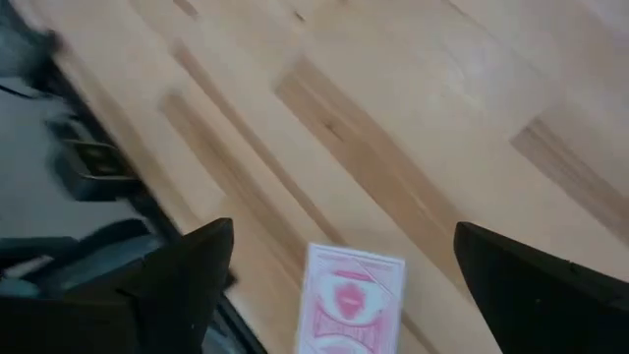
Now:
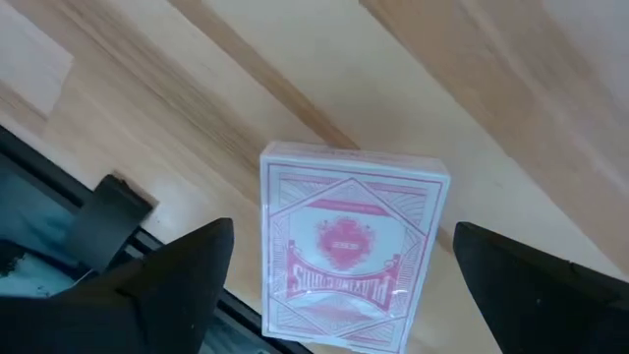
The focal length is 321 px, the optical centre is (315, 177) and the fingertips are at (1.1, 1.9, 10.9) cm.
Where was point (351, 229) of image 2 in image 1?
[353, 289]
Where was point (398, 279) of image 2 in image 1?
[381, 329]
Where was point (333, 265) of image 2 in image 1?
[342, 314]
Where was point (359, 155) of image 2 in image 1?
[356, 248]
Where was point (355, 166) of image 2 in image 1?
[355, 252]
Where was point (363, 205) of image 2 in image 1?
[360, 274]
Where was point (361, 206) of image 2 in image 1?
[359, 275]
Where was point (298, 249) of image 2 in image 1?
[322, 301]
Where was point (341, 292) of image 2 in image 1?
[347, 337]
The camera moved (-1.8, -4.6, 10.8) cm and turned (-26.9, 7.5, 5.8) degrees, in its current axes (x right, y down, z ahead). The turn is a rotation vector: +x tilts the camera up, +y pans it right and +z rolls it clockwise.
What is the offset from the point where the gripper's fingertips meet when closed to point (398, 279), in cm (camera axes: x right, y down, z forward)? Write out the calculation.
Same point in image 1: (381, 329)
Lens distortion: small
With the camera's turn undone = (381, 329) rotated by (26.9, -7.5, -5.8) degrees = (340, 163)
Parallax in y = 163 − 279 = -116 px
Pixels from centre = 163 − 177 = -14 px
Depth = (focal length × move down − pixels from centre × move ahead) / parallax = (321 × (-4.6) − (-14) × 10.8) / (-116) = (-1476.6 − (-151.2)) / (-116) = -1325.4 / (-116) = 11.4 cm
Right of the camera = (x − centre x) × depth / focal length = (398 − 315) × 11.4 / 321 = 2.9 cm
Down from the camera = (y − centre y) × depth / focal length = (279 − 177) × 11.4 / 321 = 3.6 cm
From the fingertips = (right, down, depth) − fingertips = (2.9, 3.6, 11.4) − (1.1, 1.9, 10.9) = (1.8, 1.7, 0.5) cm
Between the fingers? no
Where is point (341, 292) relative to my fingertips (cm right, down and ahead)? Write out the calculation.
Same point in image 1: (347, 337)
Lens distortion: small
With the camera's turn undone = (347, 337) rotated by (26.9, -7.5, -5.8) degrees = (310, 173)
Parallax in y = 173 − 292 = -119 px
Pixels from centre = 173 − 177 = -4 px
Depth = (focal length × move down − pixels from centre × move ahead) / parallax = (321 × (-4.6) − (-4) × 10.8) / (-119) = (-1476.6 − (-43.2)) / (-119) = -1433.4 / (-119) = 12.0 cm
Right of the camera = (x − centre x) × depth / focal length = (341 − 315) × 12.0 / 321 = 1.0 cm
Down from the camera = (y − centre y) × depth / focal length = (292 − 177) × 12.0 / 321 = 4.3 cm
From the fingertips = (right, down, depth) − fingertips = (1.0, 4.3, 12.0) − (1.1, 1.9, 10.9) = (-0.1, 2.4, 1.1) cm
Between the fingers? no
